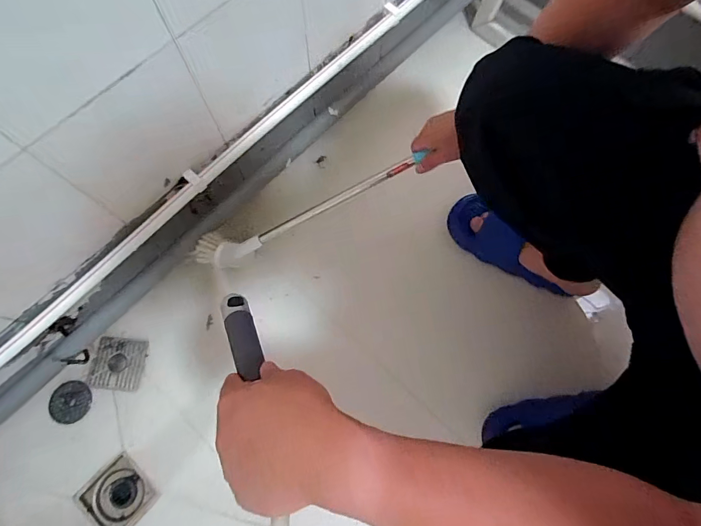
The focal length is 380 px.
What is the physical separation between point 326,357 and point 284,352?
3.21 inches

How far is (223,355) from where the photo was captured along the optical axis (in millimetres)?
724

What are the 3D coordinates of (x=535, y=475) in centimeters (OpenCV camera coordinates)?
(11.5, 13.3, 23.9)

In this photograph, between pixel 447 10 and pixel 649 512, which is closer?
pixel 649 512

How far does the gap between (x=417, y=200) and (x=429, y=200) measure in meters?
0.025

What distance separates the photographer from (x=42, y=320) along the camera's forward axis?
558 mm

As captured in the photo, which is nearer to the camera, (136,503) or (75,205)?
(75,205)

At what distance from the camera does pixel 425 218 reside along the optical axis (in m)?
0.786

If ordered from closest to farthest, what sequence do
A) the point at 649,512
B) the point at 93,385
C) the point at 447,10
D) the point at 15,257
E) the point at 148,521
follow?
the point at 649,512
the point at 15,257
the point at 148,521
the point at 93,385
the point at 447,10

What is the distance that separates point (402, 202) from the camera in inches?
31.12

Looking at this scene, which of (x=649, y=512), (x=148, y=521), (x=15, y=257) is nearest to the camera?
(x=649, y=512)

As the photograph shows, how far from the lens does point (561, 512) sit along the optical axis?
221 mm

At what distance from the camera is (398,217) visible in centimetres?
79.1

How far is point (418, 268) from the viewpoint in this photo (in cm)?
78.2

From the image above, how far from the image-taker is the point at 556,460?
0.848 ft

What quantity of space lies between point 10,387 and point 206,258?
354mm

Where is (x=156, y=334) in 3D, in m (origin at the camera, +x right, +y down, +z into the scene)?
(-0.363, 0.134, 0.718)

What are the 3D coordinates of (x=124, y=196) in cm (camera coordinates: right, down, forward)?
(-32.8, -9.5, 55.7)

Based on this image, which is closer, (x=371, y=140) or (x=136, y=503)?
(x=136, y=503)

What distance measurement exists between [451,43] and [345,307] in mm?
619

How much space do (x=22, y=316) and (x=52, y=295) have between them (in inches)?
1.76

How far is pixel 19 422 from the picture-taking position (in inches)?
27.58

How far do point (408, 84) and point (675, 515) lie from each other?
81.5 centimetres
